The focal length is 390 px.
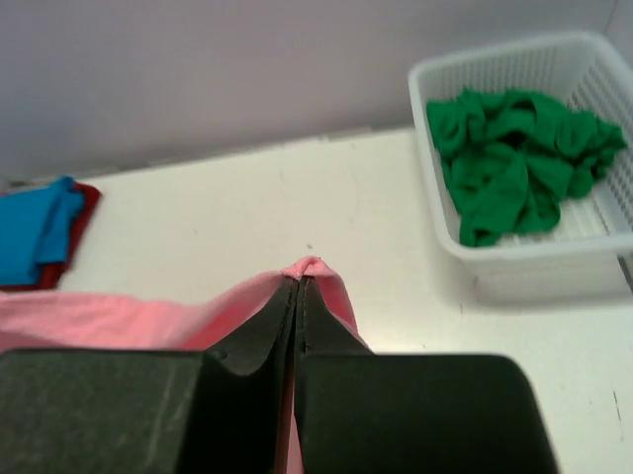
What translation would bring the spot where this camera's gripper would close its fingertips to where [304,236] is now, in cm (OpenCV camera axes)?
(-1.3, -2.6, 44.4)

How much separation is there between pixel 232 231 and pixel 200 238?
2.29 inches

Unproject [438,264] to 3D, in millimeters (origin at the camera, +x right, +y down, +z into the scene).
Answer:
(162, 28, 516)

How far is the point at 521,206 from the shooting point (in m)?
0.49

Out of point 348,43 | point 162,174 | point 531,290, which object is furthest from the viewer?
point 162,174

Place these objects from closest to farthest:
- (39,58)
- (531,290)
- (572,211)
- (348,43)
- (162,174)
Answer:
(531,290) → (572,211) → (348,43) → (39,58) → (162,174)

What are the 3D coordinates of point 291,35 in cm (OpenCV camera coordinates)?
(-3.7, -30.4, 56.2)

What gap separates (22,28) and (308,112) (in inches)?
17.59

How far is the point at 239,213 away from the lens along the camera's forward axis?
0.65 metres

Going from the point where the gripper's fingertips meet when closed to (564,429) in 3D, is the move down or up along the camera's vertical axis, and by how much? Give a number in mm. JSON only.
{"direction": "down", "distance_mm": 171}

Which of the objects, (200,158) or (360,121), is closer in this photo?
(360,121)

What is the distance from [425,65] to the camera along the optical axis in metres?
0.58

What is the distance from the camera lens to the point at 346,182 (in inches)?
24.87

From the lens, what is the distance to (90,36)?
57.7 cm

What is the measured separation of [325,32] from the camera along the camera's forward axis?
0.56 metres

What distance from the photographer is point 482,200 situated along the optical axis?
1.674 feet

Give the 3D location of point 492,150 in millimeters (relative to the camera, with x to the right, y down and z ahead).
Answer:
(235, -124, 517)

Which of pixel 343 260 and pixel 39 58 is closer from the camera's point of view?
pixel 343 260

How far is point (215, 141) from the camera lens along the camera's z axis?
75.1 centimetres

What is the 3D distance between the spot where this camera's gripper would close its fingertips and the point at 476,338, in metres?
0.37

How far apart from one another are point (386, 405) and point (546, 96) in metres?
0.63

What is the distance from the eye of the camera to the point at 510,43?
0.55m

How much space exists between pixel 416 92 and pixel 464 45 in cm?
10.4

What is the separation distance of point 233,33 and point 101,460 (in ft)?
2.08

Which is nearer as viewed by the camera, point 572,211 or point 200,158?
point 572,211

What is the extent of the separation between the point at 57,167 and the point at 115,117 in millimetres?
245

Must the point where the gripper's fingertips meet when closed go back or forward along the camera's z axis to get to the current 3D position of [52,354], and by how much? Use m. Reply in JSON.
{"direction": "back", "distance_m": 0.115}
